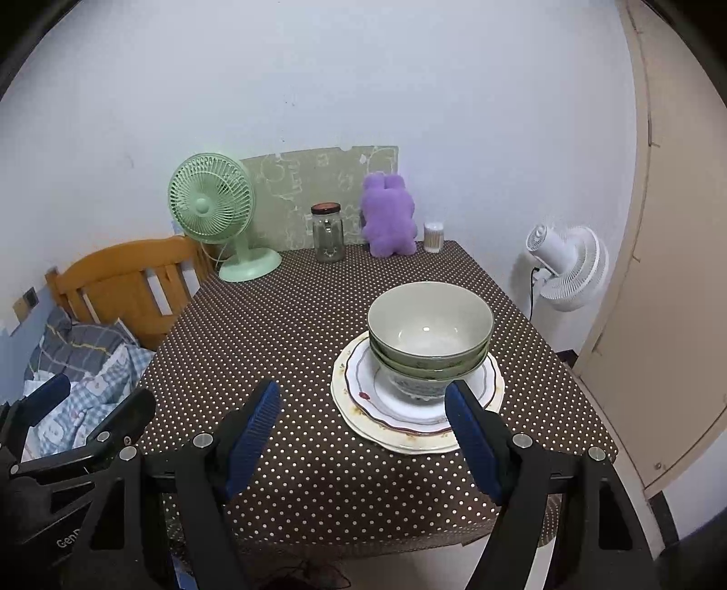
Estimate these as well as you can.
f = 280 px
<question>Which is at a greater distance from the camera, the green fan near <211, 213> or the white fan near <568, 268>?</question>
<answer>the white fan</answer>
<question>Width across the purple plush toy near <390, 218>, please. Use millimeters.</question>
<answer>144 mm</answer>
<question>How far off is the purple plush toy near <390, 218> from whoever took this picture (millimeters)?</question>
<answer>665 mm</answer>
<question>Estimate the real-world distance between the green fan near <211, 213> and the white fan near <568, 268>. Use millimeters.</question>
<answer>951 mm</answer>
<question>Which is more close to camera, the brown dotted table near <273, 318> or the small container near <434, 236>?</question>
<answer>the brown dotted table</answer>
